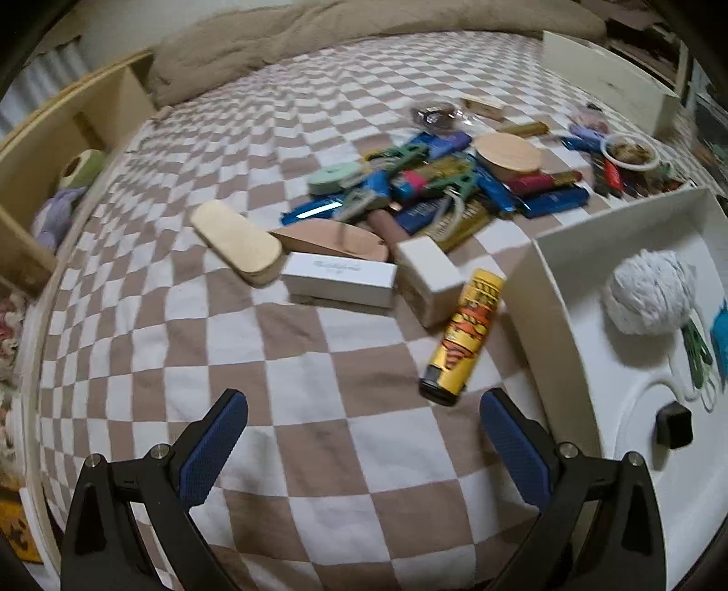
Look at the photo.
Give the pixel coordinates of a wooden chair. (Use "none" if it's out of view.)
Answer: none
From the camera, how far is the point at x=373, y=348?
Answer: 148 millimetres
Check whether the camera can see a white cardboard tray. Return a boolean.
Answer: True
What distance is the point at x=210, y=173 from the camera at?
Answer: 285 millimetres
